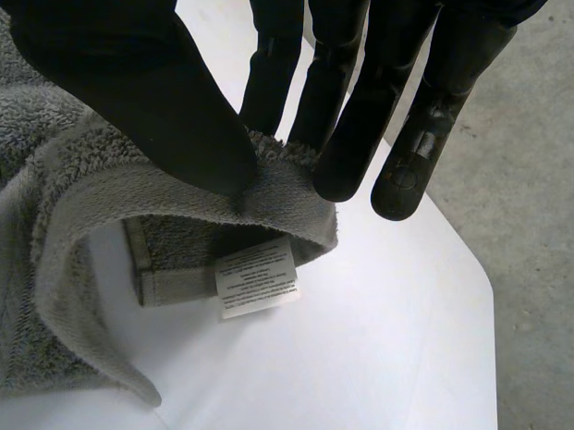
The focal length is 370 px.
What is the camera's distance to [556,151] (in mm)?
502

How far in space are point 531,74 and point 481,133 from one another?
0.313 ft

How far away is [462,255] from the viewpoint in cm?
55.6

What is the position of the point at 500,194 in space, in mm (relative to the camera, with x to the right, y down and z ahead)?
(327, -31, 557)

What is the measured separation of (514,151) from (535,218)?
10.9 cm

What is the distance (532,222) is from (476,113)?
18.7cm

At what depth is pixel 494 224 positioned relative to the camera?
0.578m

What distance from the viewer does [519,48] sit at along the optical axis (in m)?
0.481

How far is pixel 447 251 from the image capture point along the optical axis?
0.520 m

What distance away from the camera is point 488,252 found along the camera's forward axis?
1.965ft

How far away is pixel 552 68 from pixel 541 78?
1.5 centimetres

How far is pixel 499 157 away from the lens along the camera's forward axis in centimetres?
53.9

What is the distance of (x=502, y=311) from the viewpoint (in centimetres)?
62.4

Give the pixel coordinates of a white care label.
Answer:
(258,278)

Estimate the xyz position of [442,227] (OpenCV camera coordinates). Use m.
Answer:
(0.235, 0.019, 0.553)
